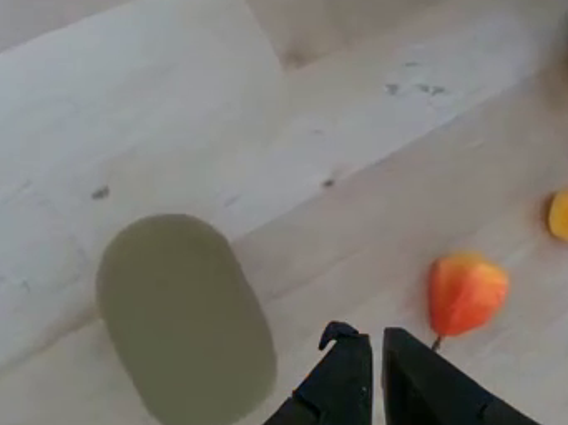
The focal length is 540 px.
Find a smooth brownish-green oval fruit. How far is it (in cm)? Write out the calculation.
Location: (176, 297)
Edges: (136, 222), (234, 420)
Apparent size = √((234 − 136)² + (420 − 222)²) = 221 px
Real size ≈ 6.7 cm
Distance from the camera = focal length × real size ÷ apparent size = 540 × 6.7 ÷ 221 = 16.4 cm
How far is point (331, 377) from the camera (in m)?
0.081
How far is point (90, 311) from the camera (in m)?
0.185
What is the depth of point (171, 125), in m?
0.194
